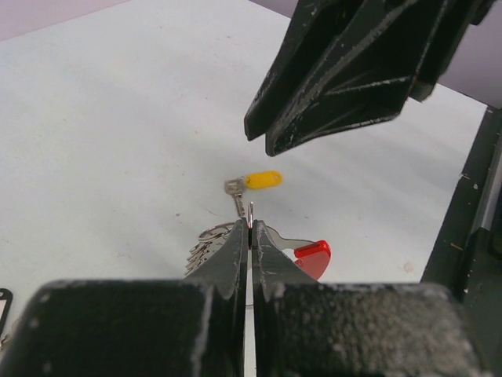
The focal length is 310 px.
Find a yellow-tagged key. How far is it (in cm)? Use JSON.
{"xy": [269, 178], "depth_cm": 37.6}
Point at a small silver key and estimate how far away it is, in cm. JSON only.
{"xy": [234, 186], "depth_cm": 36.6}
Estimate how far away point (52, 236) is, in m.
0.304
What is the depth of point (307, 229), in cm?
34.4
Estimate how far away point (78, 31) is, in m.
0.537
